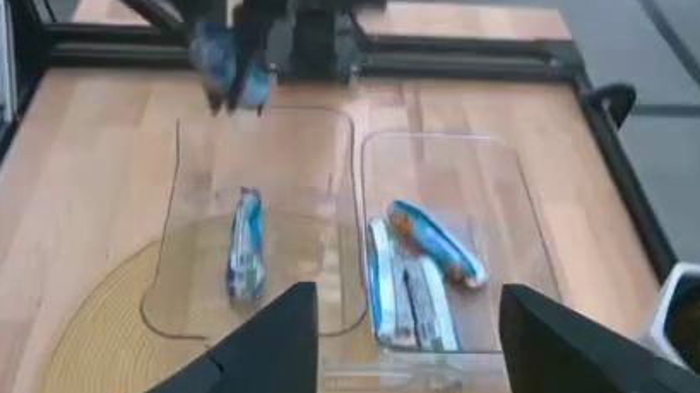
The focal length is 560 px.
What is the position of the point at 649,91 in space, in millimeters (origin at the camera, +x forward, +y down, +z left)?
(2238, -427, -1219)

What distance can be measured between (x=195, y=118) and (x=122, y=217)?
0.549ft

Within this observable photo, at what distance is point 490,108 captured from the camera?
741 mm

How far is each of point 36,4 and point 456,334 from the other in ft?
2.135

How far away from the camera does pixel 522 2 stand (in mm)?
2608

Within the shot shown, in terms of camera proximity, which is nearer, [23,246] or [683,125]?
[23,246]

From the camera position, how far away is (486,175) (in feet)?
2.169

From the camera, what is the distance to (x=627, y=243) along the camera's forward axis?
0.608 m

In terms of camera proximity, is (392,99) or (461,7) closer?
(392,99)

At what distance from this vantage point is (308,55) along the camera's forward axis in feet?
2.446

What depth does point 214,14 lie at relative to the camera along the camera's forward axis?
31.6 cm

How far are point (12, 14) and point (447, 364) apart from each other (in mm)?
650

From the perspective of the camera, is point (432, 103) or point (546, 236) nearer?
point (546, 236)

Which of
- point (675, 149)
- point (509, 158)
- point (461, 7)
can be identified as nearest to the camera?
point (509, 158)

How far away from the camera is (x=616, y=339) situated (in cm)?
7.7

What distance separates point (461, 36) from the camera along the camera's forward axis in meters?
0.820

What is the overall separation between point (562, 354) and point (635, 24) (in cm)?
291.1

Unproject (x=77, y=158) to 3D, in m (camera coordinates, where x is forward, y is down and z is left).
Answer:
(0.638, -0.044, 0.315)

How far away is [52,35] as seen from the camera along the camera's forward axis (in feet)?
2.443

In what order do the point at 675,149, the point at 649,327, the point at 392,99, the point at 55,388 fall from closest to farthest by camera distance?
the point at 649,327 → the point at 55,388 → the point at 392,99 → the point at 675,149

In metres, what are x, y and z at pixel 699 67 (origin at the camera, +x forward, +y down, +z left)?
(2.371, -0.557, -1.507)

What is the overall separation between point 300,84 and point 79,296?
386mm

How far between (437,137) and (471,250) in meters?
0.173
